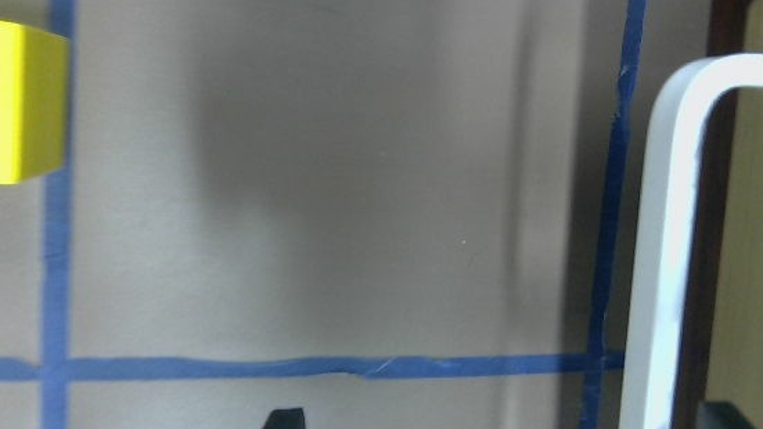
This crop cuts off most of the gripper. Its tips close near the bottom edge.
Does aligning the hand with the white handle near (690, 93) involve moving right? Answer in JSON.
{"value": true}

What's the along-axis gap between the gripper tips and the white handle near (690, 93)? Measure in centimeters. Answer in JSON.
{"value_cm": 3.0}

